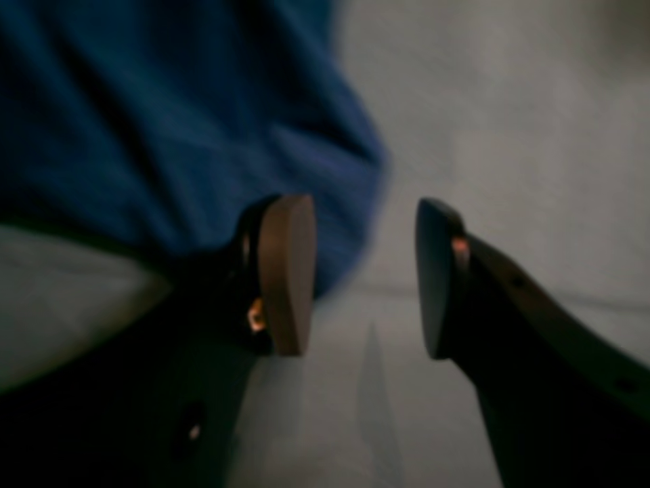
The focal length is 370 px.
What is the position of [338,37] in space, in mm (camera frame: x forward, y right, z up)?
(181, 7, 100)

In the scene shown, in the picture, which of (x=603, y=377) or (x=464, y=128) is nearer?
(x=603, y=377)

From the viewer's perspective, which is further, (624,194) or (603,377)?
(624,194)

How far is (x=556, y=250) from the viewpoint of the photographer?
7.01 inches

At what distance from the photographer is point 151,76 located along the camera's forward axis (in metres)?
0.177

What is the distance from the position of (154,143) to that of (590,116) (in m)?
0.213

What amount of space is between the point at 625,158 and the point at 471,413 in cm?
15.4

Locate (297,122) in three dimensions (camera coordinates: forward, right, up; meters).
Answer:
(0.179, -0.012, 0.058)

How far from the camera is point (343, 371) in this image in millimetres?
183

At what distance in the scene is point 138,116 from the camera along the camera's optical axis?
0.573ft

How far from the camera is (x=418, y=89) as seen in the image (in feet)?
0.589

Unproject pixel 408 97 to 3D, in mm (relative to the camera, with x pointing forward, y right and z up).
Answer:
(180, 42, 72)

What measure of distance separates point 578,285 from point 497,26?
0.453 feet

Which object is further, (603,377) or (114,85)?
(114,85)

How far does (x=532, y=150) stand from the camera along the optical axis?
0.178m

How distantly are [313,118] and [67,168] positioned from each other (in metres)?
0.111

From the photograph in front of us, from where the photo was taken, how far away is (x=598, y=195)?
0.177 metres

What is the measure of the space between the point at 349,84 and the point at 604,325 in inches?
7.03

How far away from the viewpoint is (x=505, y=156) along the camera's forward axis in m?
0.178

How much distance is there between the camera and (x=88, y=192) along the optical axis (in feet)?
0.571

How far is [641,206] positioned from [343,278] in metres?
0.160
